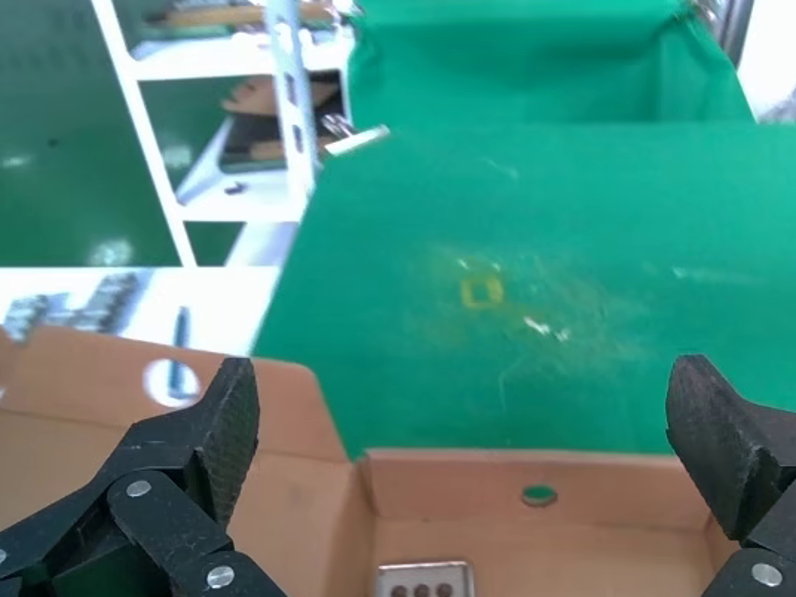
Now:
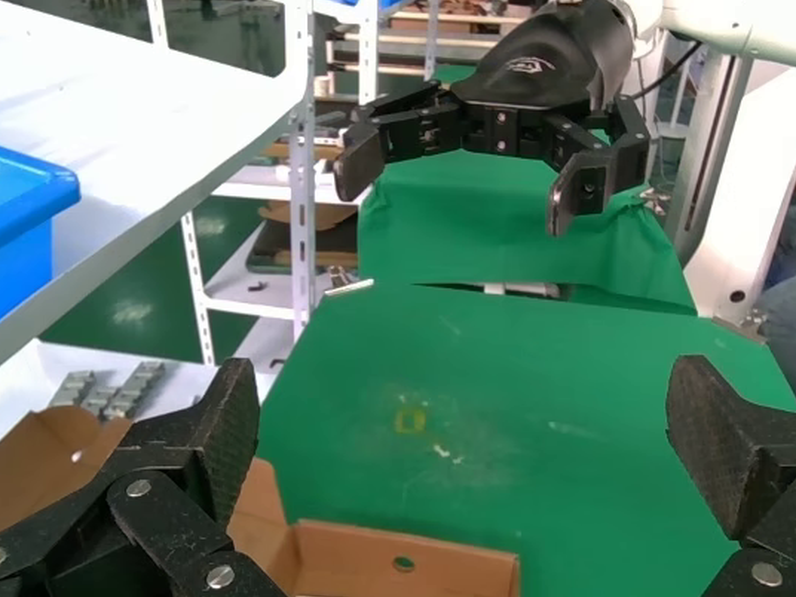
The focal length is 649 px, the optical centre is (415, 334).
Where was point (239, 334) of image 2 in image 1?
[226, 243]
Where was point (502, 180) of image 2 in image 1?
[517, 4]
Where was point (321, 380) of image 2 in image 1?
[347, 255]
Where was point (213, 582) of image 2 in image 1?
on the gripper
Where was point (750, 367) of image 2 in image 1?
out of view
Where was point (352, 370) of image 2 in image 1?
[386, 237]
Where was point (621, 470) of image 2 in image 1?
[794, 319]
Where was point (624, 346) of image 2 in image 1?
[739, 165]
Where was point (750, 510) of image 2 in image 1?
on the gripper
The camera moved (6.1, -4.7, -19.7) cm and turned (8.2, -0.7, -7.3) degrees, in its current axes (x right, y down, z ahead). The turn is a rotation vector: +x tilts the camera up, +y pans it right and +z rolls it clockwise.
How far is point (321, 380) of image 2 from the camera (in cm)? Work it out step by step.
In image 1: (347, 255)
Lens distortion: small
Without the rotation = (347, 255) rotated by (-8.2, 0.7, 7.3) degrees = (360, 341)
Parallax in x = 360 - 321 = 39 px
Pixels from centre = 360 - 415 = -55 px
Depth = (focal length · move right - pixels from centre · move ahead) / parallax = (649 · 6.1 - (-55) · (-19.7)) / 39 = (3958.9 - 1083.5) / 39 = 2875.4 / 39 = 73.7 cm
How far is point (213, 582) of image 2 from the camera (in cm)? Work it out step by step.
In image 1: it moves with the camera, so can't triangulate
Depth ≈ 8.4 cm
